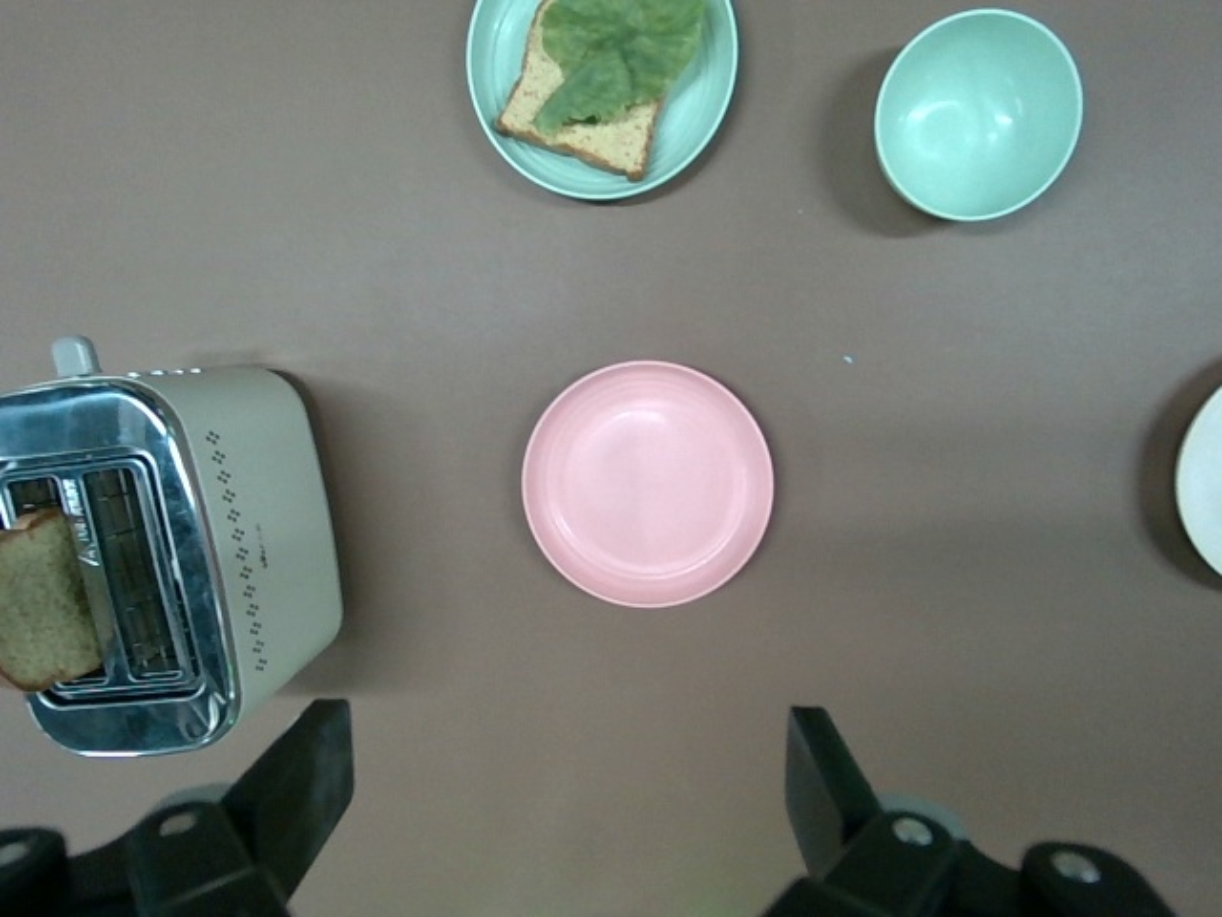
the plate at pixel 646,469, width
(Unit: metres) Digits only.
0.201
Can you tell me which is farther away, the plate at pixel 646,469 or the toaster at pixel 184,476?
plate
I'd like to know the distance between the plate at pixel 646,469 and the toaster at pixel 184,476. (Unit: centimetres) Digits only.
33.0
